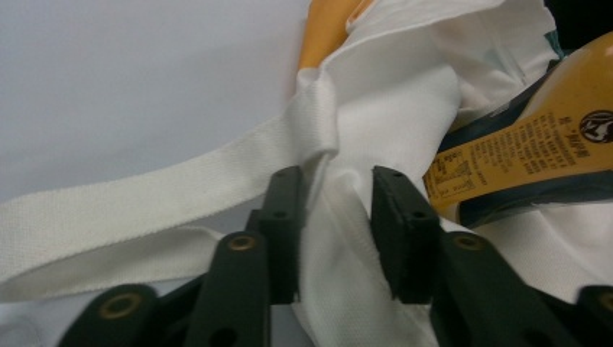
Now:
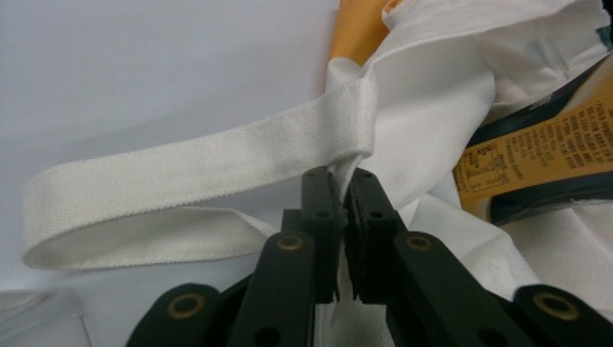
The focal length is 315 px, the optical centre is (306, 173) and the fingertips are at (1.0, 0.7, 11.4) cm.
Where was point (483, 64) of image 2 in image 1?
[445, 65]
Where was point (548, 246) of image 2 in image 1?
[517, 247]
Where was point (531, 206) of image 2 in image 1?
[497, 209]
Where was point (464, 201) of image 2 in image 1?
[434, 207]
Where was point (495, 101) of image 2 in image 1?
[461, 107]
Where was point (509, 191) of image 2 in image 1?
[475, 197]
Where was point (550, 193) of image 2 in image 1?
[513, 197]
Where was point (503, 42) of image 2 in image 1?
[463, 51]
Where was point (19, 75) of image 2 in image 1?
out of view
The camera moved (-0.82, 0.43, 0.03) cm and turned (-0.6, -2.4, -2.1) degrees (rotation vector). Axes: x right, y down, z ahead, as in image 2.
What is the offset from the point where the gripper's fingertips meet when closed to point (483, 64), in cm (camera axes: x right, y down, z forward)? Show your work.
Match in image 1: (445, 65)
Lens distortion: small
Without the rotation = (445, 65) rotated by (0.6, 2.4, 2.1) degrees = (466, 65)
Parallax in x = 466 − 483 = -17 px
Pixels from centre = 466 − 306 = 160 px
Depth = (focal length × move right − pixels from centre × move ahead) ÷ parallax = (315 × (-0.82) − 160 × 0.03) ÷ (-17) = (-258.3 − 4.8) ÷ (-17) = -263.1 ÷ (-17) = 15.5 cm
Right of the camera = (x − centre x) × depth ÷ focal length = (483 − 306) × 15.5 ÷ 315 = 8.7 cm
Down from the camera = (y − centre y) × depth ÷ focal length = (64 − 173) × 15.5 ÷ 315 = -5.4 cm
Offset = (right, down, depth) − fingertips = (8.7, -5.4, 15.5) − (1.0, 0.7, 11.4) = (7.7, -6.1, 4.1) cm
Between the fingers? no
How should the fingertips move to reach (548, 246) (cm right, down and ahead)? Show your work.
Match in image 1: (517, 247)
Lens distortion: small
Without the rotation = (517, 247) rotated by (0.6, 2.4, 2.1) degrees = (533, 254)
Parallax in x = 533 − 548 = -15 px
Pixels from centre = 533 − 306 = 227 px
Depth = (focal length × move right − pixels from centre × move ahead) ÷ parallax = (315 × (-0.82) − 227 × 0.03) ÷ (-15) = (-258.3 − 6.81) ÷ (-15) = -265.11 ÷ (-15) = 17.7 cm
Right of the camera ≈ 13.8 cm
Down from the camera ≈ 4.1 cm
Offset = (right, down, depth) − fingertips = (13.8, 4.1, 17.7) − (1.0, 0.7, 11.4) = (12.8, 3.4, 6.3) cm
Between the fingers? no
